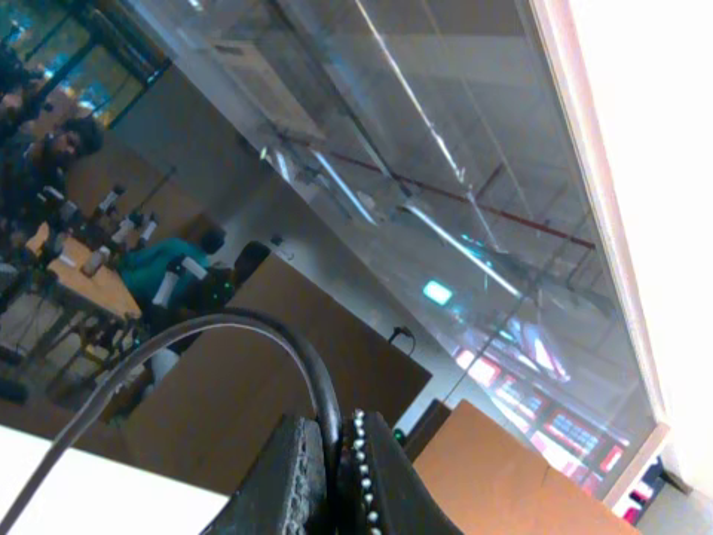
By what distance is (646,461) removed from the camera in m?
2.23

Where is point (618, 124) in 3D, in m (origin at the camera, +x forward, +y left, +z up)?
(0.976, -0.517, 0.284)

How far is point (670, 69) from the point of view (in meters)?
1.02

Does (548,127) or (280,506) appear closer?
(280,506)

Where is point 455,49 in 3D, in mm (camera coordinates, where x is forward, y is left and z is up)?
(2382, -480, 1066)

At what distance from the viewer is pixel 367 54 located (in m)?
2.65

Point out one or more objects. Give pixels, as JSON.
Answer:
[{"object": "black cable", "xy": [228, 320]}]

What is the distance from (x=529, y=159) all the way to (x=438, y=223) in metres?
0.90

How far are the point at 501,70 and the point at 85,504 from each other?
2.42 metres

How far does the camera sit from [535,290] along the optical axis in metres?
3.13

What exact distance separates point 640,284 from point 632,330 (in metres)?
0.26

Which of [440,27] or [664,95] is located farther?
[440,27]

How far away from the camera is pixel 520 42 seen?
2.20m

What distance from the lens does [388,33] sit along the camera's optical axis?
2.47 meters

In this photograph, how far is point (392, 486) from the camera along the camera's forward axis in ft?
0.21

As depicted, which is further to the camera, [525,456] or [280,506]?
[525,456]

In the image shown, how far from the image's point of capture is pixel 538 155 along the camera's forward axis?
2787mm

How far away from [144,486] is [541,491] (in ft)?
2.11
